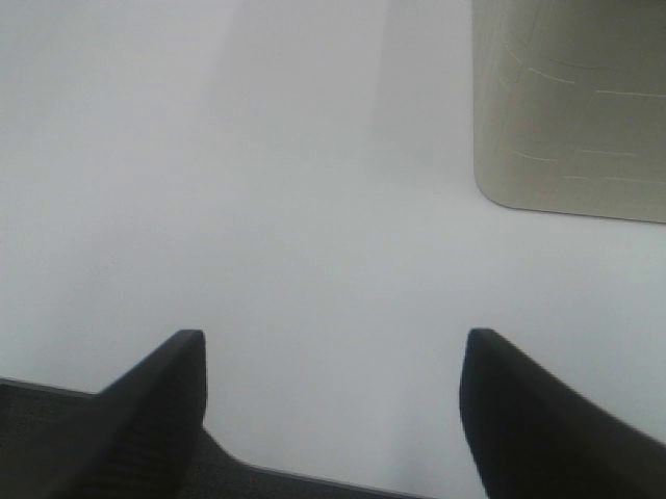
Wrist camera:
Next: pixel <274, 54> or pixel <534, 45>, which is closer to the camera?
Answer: pixel <534, 45>
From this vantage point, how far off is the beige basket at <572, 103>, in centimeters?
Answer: about 29.7 cm
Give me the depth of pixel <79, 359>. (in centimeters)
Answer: about 33.8 cm
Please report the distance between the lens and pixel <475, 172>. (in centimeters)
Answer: about 40.2 cm
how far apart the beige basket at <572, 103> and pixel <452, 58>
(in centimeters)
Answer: about 21.2 cm
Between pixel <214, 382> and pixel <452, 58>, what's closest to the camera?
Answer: pixel <214, 382>
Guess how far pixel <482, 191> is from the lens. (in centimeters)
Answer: about 40.2 cm
